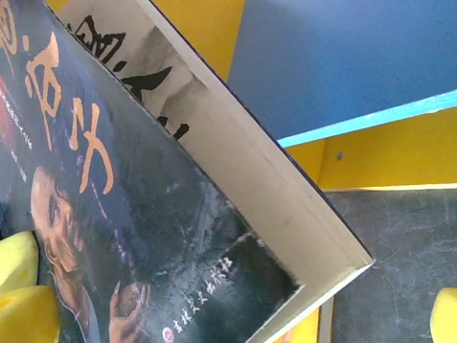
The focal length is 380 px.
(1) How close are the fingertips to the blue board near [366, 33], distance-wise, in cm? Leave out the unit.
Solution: 16.0
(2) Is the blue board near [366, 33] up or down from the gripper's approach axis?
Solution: up
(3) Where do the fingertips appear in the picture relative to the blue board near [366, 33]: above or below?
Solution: below
